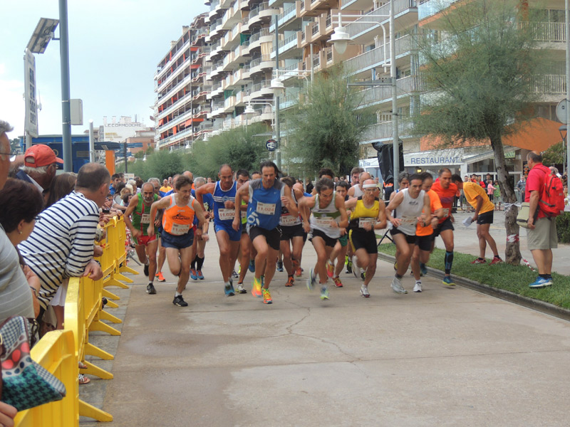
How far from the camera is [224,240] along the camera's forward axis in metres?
10.9

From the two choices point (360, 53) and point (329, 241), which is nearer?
point (329, 241)

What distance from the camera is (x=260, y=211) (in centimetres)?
1029

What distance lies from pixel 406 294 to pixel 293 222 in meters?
2.36

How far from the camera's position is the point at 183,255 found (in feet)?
33.1

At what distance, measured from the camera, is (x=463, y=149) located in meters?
18.2

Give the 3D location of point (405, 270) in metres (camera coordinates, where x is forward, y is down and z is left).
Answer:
(10.80, 0.83, -1.77)

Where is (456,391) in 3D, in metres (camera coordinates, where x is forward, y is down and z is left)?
(5.54, 1.34, -1.29)

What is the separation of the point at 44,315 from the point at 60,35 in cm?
789

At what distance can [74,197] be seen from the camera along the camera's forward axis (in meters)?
5.22

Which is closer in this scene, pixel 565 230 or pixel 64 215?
pixel 64 215

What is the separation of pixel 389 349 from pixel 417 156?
95.7 ft

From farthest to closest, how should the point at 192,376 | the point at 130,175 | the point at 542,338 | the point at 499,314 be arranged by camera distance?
1. the point at 130,175
2. the point at 499,314
3. the point at 542,338
4. the point at 192,376

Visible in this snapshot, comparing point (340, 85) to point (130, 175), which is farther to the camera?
point (130, 175)

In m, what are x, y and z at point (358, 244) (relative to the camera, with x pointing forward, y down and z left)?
(10.60, 0.45, -1.06)

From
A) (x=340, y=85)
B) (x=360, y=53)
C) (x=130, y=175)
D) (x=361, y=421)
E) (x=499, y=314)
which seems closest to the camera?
(x=361, y=421)

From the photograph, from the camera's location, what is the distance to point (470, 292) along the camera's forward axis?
35.2 ft

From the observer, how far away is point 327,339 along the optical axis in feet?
24.9

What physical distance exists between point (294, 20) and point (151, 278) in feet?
190

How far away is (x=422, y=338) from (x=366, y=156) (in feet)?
111

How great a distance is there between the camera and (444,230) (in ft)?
38.4

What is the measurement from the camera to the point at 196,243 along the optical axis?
12.5m

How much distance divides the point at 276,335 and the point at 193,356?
1.19m
